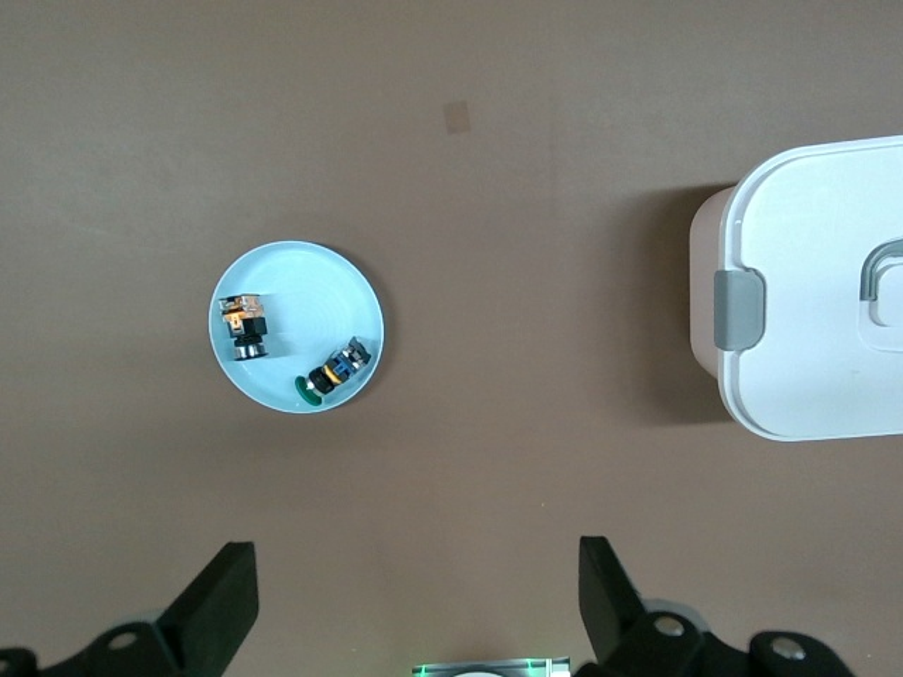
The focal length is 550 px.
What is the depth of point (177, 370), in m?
0.601
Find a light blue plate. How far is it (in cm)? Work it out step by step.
Position in the image: (318, 299)
Opposite edges: (209, 327), (383, 327)
Size in the image = 383 - 209 = 174 px
Actual size ~ 18.5 cm
Depth = focal length * actual size / size in the image = 550 * 18.5 / 174 = 58.5 cm
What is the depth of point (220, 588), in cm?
12.7
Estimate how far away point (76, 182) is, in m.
0.560
